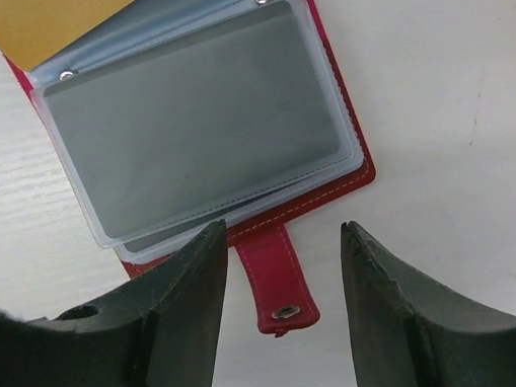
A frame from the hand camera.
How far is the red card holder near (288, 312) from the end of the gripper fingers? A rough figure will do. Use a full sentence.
The gap from the gripper tips to the red card holder near (288, 312) is around 1 inch.
